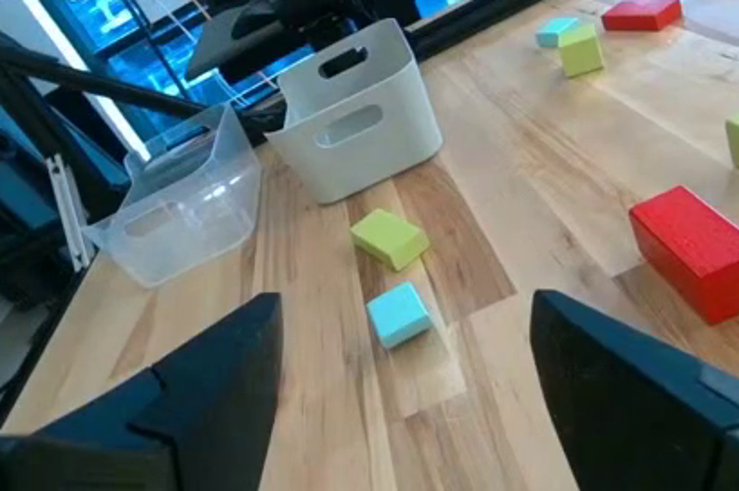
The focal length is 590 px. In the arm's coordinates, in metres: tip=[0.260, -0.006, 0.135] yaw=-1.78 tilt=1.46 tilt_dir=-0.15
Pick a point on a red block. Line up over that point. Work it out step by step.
Red block: at (694, 246)
Going straight down, the gripper lands: below the picture
Error right in the picture ≈ 0.095 m
Error up in the picture ≈ 0.133 m
Picture right, in the arm's axes = (cos(yaw), sin(yaw)) = (cos(-1.78), sin(-1.78)) = (-0.208, -0.978)
Picture up, in the arm's axes = (-sin(yaw), cos(yaw)) = (0.978, -0.208)
Move = error right × picture right + error up × picture up = 0.095 × (-0.208, -0.978) + 0.133 × (0.978, -0.208) = (0.110, -0.121) m
New position = tip + move = (0.260, -0.006) + (0.110, -0.121) = (0.370, -0.127) m
Distance to move = √(0.110² + (-0.121)²) = 0.164 m
Lined up before moving (within 0.02 m)? 0.164 ≥ 0.02, so no
